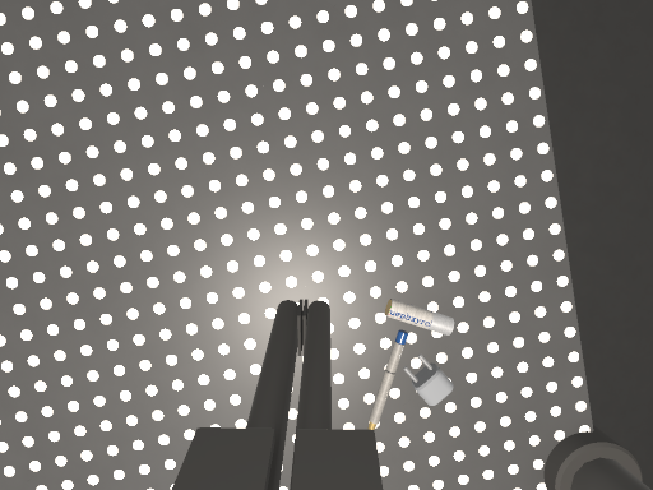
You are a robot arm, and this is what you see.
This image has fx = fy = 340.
pixel (158, 461) range from camera ... 13.9 inches
camera depth of the plug at (430, 383) ... 12.8 inches
sensor-to-pen at (387, 379) distance ... 13.4 inches
distance from camera to pixel (617, 407) ... 43.7 inches
lens-to-pixel (389, 309) distance ... 12.9 inches
the battery at (420, 317) ↔ the plug at (430, 383) distance ... 2.5 inches
pixel (347, 129) distance from viewpoint ... 13.0 inches
the battery at (420, 317) depth estimate ... 12.9 inches
